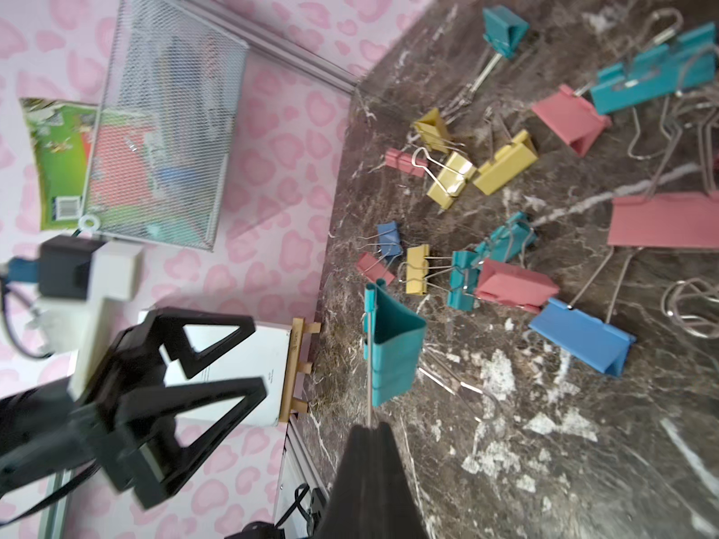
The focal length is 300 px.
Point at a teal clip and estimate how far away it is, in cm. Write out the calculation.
Location: (395, 347)
Edge pixels: (364, 343), (423, 342)
Apparent size = sqrt((423 - 364)**2 + (343 - 342)**2) = 59 px
Actual size ~ 2.4 cm
Distance from the camera = focal length * actual size / apparent size = 300 * 2.4 / 59 = 12.2 cm
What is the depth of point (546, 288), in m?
0.210
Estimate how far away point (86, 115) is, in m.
0.462
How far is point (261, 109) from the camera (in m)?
0.636
